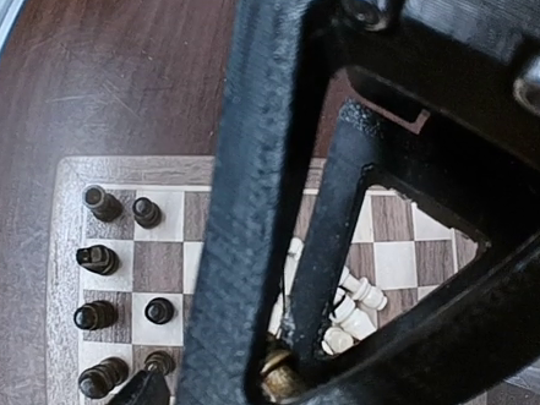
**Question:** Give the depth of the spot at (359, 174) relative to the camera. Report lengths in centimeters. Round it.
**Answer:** 10

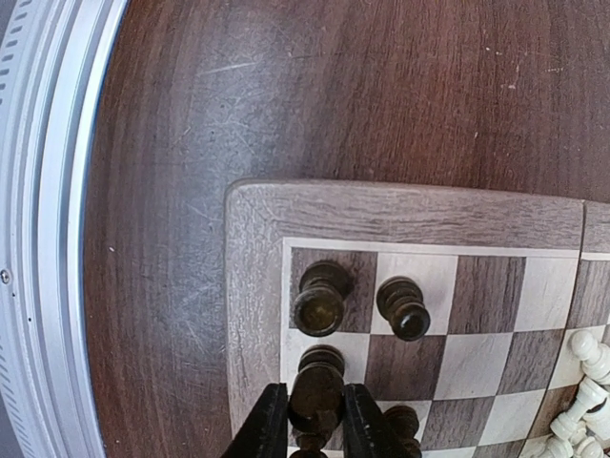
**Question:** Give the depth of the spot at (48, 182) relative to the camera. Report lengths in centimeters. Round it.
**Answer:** 14

